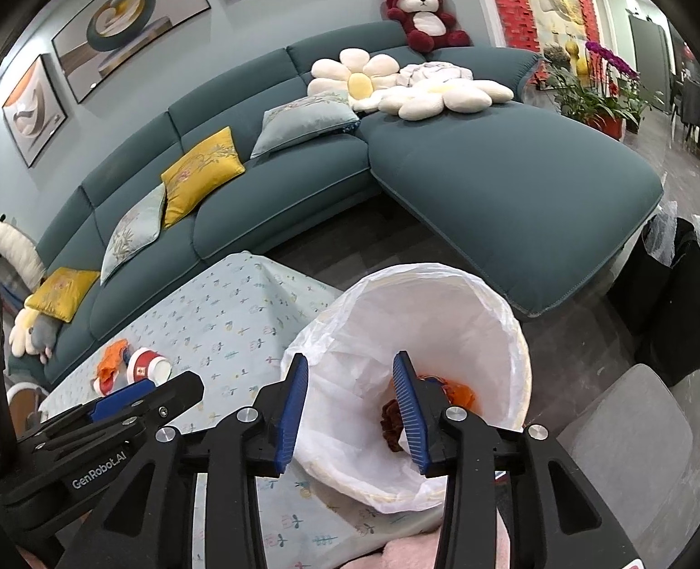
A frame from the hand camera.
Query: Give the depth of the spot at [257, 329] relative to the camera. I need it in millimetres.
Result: 381 millimetres
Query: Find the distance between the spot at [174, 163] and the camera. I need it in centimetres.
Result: 110.9 centimetres
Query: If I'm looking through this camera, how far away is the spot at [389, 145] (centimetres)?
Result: 79.2 centimetres
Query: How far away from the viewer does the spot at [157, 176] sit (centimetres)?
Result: 114.1 centimetres
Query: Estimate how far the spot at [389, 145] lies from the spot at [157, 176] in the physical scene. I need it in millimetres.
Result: 1189 millimetres
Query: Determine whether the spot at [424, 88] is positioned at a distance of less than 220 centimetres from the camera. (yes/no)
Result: yes
